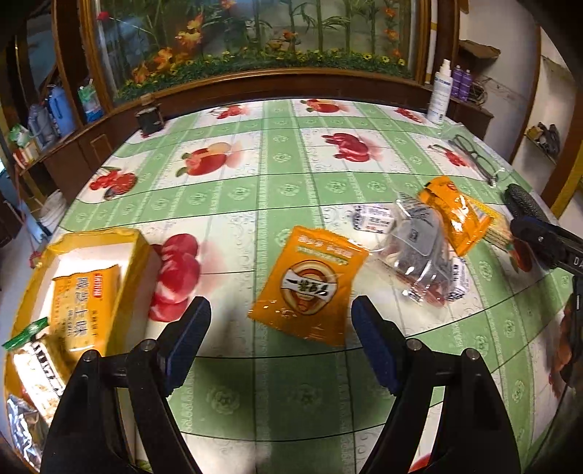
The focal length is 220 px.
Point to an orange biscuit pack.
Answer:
(84, 310)

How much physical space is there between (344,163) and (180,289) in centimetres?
23.2

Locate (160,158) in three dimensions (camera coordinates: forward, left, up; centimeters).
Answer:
(30.6, 19.1, 12.8)

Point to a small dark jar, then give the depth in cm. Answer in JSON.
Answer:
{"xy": [149, 120], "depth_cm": 37.3}

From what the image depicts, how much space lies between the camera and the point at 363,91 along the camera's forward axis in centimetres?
93.4

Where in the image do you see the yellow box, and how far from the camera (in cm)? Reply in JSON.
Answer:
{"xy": [139, 252], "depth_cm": 14.2}

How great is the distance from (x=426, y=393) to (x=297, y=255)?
0.131 metres

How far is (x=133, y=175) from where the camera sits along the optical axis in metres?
0.269

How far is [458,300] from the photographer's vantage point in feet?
0.458

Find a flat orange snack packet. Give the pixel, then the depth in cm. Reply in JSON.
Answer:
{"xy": [310, 284], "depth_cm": 15.2}

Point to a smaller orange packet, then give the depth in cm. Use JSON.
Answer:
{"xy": [456, 215], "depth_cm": 17.0}

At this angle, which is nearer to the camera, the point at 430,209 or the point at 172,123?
the point at 430,209

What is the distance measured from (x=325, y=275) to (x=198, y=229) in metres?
0.125

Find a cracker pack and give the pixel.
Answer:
[33, 365]

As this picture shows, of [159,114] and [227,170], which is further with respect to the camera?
[159,114]

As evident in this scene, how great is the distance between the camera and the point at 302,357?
0.424 ft

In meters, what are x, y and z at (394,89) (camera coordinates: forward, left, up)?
(0.912, -0.623, 0.815)

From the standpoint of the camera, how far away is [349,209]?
0.210 m

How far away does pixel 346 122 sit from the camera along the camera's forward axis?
35.0 cm

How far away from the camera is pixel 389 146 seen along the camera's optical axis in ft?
0.968

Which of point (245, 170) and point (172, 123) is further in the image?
point (172, 123)

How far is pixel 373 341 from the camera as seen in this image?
0.080 meters

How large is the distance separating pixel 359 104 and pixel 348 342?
0.489m
